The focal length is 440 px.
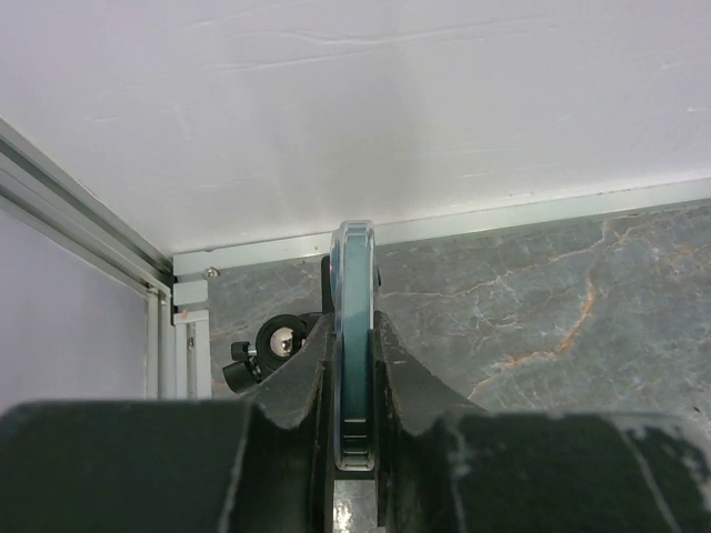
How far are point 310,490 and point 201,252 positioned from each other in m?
0.38

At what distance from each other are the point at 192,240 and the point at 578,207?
366 mm

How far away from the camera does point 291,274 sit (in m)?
0.40

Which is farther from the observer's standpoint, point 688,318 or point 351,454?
point 688,318

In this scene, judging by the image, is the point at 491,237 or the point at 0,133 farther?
the point at 491,237

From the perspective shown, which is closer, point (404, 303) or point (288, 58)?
point (288, 58)

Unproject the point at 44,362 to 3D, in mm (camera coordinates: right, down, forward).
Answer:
(-202, 60, 274)

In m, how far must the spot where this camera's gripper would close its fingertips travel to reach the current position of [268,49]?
0.16

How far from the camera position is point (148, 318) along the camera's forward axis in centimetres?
41.0

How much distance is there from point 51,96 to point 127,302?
0.20 metres

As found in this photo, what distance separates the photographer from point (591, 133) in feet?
1.10

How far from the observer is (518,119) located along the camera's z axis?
306 millimetres

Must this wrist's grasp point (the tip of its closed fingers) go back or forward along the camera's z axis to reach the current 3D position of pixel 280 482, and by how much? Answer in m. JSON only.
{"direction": "back", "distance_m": 0.096}

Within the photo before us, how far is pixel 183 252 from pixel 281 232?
0.10 metres

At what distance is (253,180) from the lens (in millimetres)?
328

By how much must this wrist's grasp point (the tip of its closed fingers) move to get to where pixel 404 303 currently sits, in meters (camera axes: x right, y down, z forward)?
(0.039, 0.013, 0.236)

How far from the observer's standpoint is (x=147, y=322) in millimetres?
410

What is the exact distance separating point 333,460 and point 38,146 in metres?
0.27

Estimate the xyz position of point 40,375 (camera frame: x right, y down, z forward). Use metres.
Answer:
(-0.201, 0.067, 0.269)

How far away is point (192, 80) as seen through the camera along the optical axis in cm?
23.4

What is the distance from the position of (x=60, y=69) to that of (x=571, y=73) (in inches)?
11.35

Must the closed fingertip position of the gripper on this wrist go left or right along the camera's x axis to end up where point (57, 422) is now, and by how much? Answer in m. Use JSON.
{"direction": "left", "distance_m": 0.022}

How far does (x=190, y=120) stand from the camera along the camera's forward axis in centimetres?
26.1

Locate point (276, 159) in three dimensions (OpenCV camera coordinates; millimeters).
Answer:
(-61, -77, 309)

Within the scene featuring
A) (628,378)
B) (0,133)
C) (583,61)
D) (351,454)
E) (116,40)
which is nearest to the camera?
(351,454)

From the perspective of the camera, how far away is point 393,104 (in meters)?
0.27

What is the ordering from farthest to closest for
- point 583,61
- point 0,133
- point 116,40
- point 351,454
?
point 583,61 > point 0,133 > point 116,40 > point 351,454
